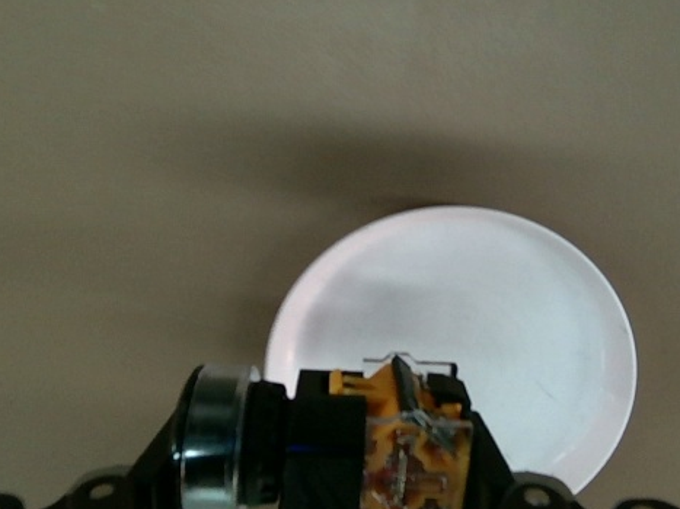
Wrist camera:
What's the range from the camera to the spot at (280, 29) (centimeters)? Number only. 25.9
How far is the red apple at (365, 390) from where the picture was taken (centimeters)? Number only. Red apple not visible.
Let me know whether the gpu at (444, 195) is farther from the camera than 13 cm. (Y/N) Not in the image.
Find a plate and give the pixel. (485, 314)
